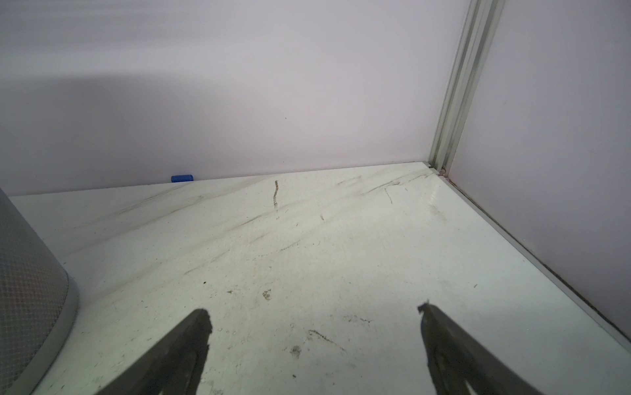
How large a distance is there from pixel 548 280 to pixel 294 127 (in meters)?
0.373

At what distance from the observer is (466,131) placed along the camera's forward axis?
39.4 cm

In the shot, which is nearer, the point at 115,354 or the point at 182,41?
the point at 115,354

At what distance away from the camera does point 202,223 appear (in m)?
0.300

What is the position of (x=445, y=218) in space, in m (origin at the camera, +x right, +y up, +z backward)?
(0.179, -0.034, -0.297)

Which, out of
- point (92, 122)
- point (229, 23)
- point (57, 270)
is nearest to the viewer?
point (57, 270)

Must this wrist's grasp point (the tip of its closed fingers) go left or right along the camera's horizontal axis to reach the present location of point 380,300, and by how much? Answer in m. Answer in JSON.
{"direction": "right", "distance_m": 0.066}

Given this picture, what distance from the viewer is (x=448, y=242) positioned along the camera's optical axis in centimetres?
26.2

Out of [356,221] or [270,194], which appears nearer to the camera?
[356,221]

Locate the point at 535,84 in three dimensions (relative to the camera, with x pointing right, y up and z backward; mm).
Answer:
(284, 127, -281)

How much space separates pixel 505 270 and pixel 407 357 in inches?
5.84

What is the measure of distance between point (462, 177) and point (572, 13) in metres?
0.232

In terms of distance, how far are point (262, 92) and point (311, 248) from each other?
25.0 cm

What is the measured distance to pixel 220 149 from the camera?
0.403 m

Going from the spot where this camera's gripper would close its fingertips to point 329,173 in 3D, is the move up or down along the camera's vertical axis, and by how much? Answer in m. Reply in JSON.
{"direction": "up", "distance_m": 0.080}

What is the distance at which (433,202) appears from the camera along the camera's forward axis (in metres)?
0.323

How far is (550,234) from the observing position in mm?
281

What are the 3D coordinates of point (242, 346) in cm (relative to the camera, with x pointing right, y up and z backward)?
(-5.6, -11.8, -18.0)

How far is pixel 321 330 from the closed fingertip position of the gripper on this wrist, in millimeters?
112

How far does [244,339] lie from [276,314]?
0.031m

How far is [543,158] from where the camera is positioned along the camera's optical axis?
0.921 ft

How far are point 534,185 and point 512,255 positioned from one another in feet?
0.372

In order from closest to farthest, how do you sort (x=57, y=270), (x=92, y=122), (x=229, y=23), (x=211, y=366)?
(x=211, y=366)
(x=57, y=270)
(x=229, y=23)
(x=92, y=122)

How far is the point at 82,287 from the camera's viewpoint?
227 millimetres

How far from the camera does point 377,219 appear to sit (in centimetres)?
29.8

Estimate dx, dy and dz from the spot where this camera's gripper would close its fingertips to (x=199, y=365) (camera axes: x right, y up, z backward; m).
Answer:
(-0.043, -0.013, 0.008)

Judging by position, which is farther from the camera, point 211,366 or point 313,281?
point 313,281
